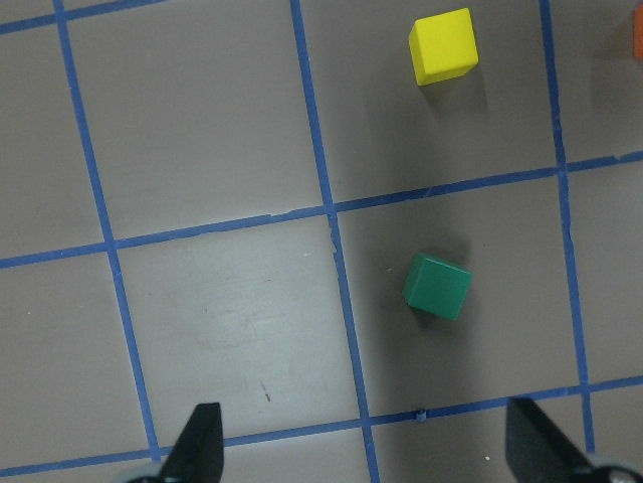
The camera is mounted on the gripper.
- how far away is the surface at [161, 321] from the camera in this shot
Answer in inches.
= 20.1
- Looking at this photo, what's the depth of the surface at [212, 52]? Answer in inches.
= 18.7
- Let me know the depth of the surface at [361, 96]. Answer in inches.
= 18.7
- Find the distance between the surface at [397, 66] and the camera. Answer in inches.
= 18.6
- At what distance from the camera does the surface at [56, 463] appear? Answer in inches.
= 21.0
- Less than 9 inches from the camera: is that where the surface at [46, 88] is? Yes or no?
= No
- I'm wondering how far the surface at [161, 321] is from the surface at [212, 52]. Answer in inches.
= 11.4
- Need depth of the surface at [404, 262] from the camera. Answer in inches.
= 19.5
